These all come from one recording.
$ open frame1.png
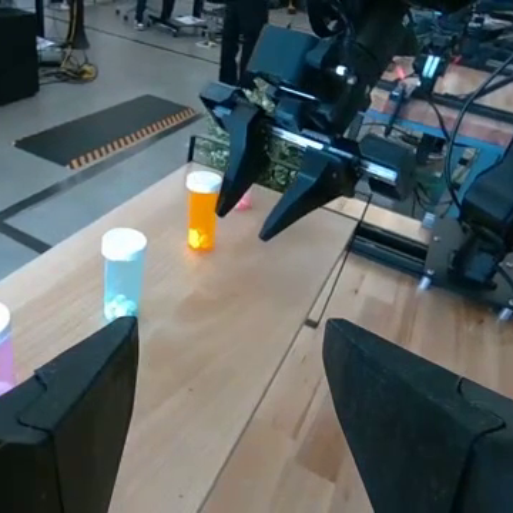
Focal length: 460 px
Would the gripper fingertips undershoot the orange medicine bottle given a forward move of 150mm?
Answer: yes
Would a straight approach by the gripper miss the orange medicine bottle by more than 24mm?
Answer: no
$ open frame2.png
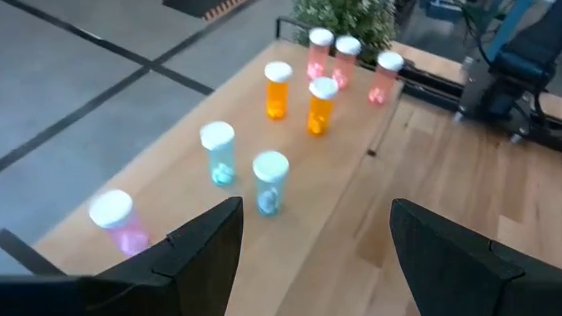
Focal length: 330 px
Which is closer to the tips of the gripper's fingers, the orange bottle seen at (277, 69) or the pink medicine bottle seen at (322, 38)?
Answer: the orange bottle
